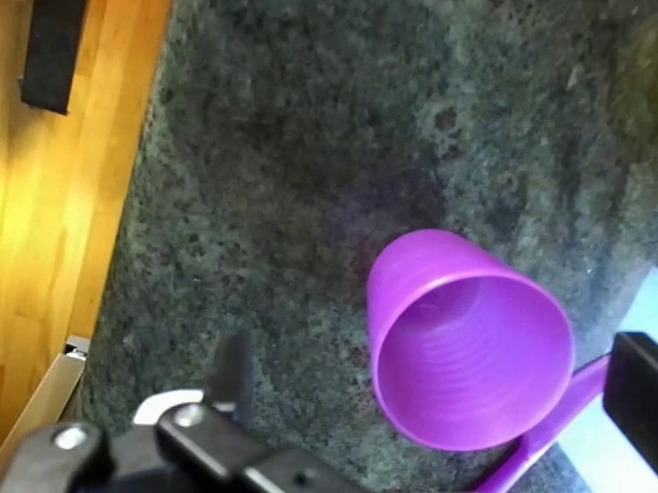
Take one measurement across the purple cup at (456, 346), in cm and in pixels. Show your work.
Physical span ≈ 7.6 cm
Opposite edges: (402, 433), (507, 266)
Apparent span = √((507 − 402)² + (433 − 266)²) = 197 px
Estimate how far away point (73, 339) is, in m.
1.333
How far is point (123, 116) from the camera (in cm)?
117.7
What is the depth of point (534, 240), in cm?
31.9
